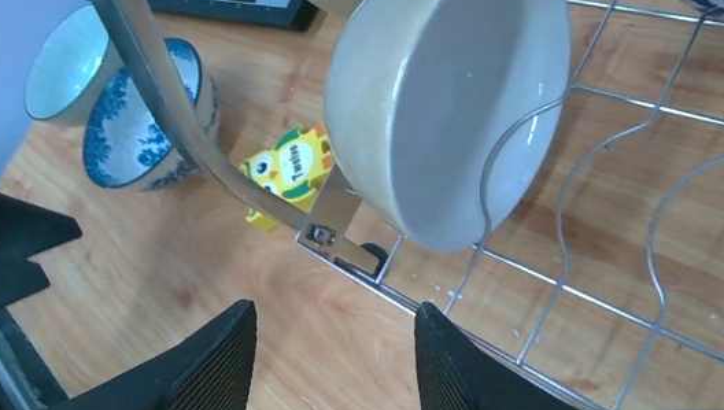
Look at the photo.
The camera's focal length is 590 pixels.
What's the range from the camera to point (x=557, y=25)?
0.245 metres
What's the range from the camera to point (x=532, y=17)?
0.244 metres
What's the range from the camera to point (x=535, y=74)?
0.261 metres
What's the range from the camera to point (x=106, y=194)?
0.499 metres
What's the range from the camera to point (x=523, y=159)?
0.267 metres
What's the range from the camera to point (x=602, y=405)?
0.248 metres
